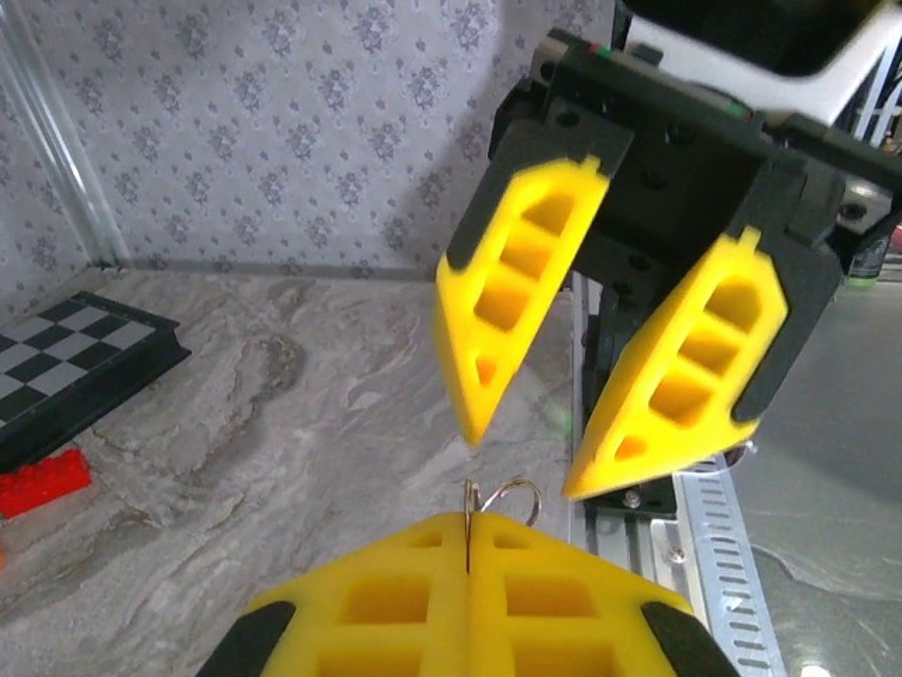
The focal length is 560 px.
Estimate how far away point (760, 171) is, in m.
0.120
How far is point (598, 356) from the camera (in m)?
0.407
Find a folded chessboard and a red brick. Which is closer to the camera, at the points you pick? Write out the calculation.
Folded chessboard: at (71, 351), depth ≈ 57.4 cm
Red brick: at (42, 480), depth ≈ 46.1 cm
Depths: 46.1 < 57.4
Closer: red brick
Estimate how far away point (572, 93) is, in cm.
13.2
